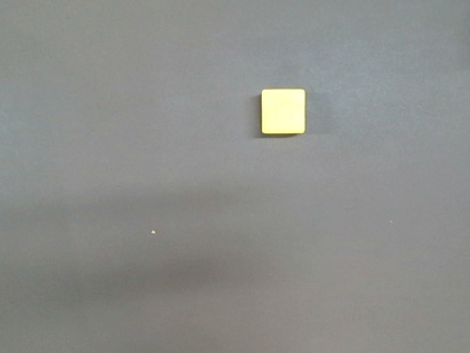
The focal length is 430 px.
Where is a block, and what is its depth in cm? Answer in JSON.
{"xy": [282, 112], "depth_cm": 50.3}
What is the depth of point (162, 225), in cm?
56.7
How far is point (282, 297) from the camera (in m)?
0.585
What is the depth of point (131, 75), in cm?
53.0
